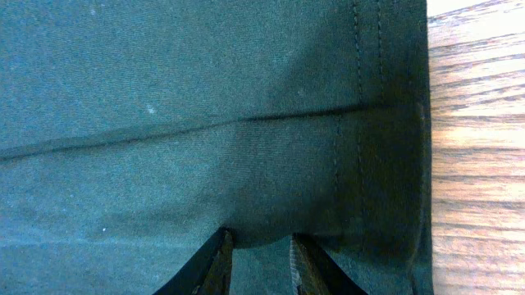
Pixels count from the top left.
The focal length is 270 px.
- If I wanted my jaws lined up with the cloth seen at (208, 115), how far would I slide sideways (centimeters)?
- Left: 1.9 cm.
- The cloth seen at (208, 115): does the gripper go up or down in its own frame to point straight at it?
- Up.
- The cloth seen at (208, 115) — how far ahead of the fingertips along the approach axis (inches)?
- 0.9 in.
